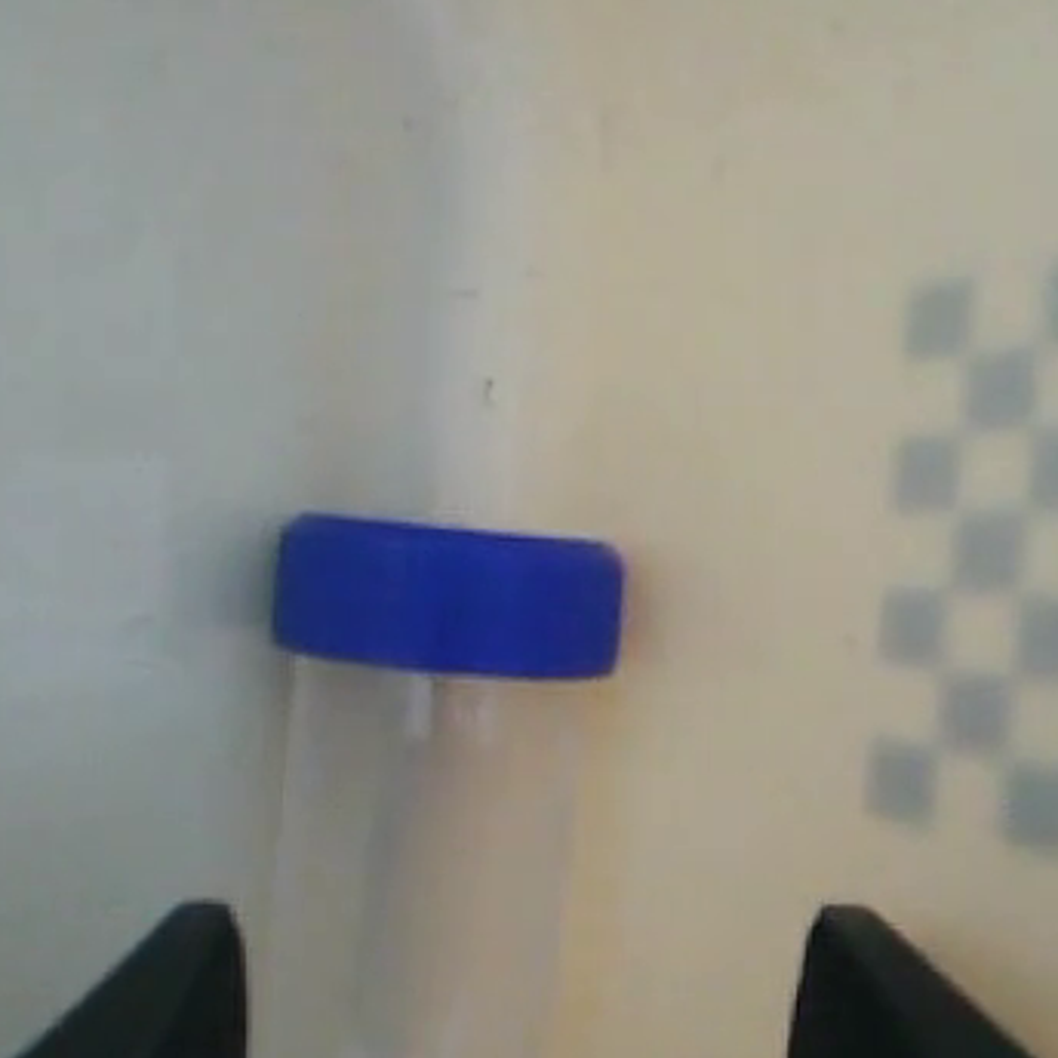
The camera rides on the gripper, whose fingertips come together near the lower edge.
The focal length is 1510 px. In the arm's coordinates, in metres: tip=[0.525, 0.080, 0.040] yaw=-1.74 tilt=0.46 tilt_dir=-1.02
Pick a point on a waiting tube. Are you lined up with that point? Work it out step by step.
Waiting tube: pixel (447, 598)
Going straight down, the gripper lands at: (416, 914)
Gap right in the picture ≈ -0.003 m
Gap up in the picture ≈ 0.032 m
Picture right, in the arm's axes = (cos(yaw), sin(yaw)) = (cos(-1.74), sin(-1.74)) = (-0.168, -0.986)
Picture up, in the arm's axes = (-sin(yaw), cos(yaw)) = (0.986, -0.168)
Move = gap right * picture right + gap up * picture up = -0.003 * (-0.168, -0.986) + 0.032 * (0.986, -0.168) = (0.032, -0.002) m
New position = tip + move = (0.525, 0.080) + (0.032, -0.002) = (0.557, 0.078) m
Length of the move = sqrt(0.032^2 + (-0.002)^2) = 0.032 m
Lined up (within 0.02 m)? 0.032 >= 0.02, so no
